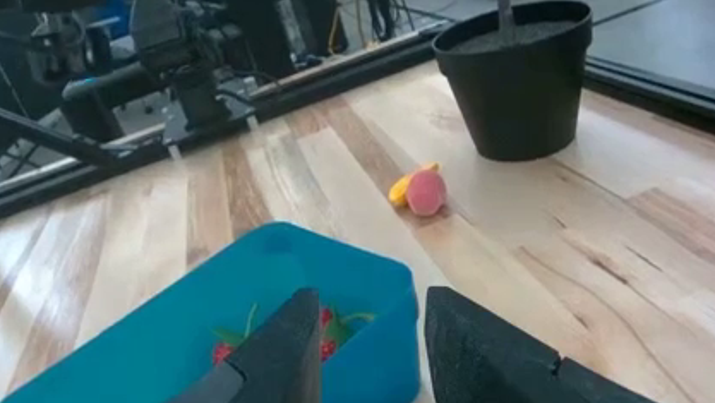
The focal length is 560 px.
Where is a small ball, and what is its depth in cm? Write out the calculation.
Position in the image: (427, 191)
Opposite edges: (426, 170), (426, 216)
Apparent size = 216 - 170 = 46 px
Actual size ≈ 3.6 cm
Distance = focal length × actual size / apparent size = 560 × 3.6 / 46 = 43.8 cm
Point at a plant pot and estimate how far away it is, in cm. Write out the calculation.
Position in the image: (515, 81)
Opposite edges: (457, 99), (583, 67)
Apparent size = √((583 - 457)² + (99 - 67)²) = 130 px
Actual size ≈ 9.5 cm
Distance = focal length × actual size / apparent size = 560 × 9.5 / 130 = 40.9 cm
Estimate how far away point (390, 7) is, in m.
1.534
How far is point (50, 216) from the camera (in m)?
0.673
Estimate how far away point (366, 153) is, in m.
0.557
